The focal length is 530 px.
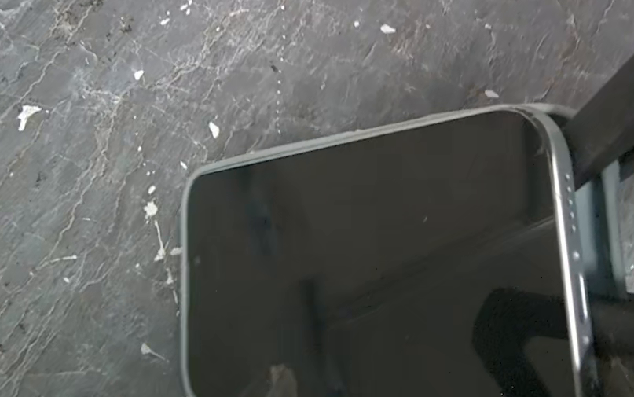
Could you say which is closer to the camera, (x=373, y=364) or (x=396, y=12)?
(x=373, y=364)

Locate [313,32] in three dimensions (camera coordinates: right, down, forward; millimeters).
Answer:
(-1, -72, 244)

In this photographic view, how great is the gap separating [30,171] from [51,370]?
0.075m

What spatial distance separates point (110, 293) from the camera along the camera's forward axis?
0.229m

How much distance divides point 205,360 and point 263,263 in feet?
0.136

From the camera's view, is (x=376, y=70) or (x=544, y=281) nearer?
(x=544, y=281)

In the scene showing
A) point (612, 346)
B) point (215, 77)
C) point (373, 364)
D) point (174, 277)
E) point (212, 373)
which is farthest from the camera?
point (215, 77)

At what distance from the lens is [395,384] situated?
0.126 meters

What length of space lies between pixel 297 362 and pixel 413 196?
0.054 m

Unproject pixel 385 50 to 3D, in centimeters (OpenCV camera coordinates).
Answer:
(3.1, -6.3, 23.4)

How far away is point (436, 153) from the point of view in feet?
0.383

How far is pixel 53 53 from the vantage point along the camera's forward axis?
0.268 m

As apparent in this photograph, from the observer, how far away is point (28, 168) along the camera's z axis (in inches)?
9.96

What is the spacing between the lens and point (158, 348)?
219mm

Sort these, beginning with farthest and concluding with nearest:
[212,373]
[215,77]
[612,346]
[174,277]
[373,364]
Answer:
1. [215,77]
2. [174,277]
3. [212,373]
4. [373,364]
5. [612,346]

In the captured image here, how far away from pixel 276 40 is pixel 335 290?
141mm

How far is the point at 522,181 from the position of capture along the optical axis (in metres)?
0.101

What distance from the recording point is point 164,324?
22.1cm

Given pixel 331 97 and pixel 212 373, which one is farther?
pixel 331 97

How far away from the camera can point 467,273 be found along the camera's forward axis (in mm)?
111

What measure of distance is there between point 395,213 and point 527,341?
0.040 m

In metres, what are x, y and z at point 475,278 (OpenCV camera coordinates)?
(0.034, 0.016, 0.110)
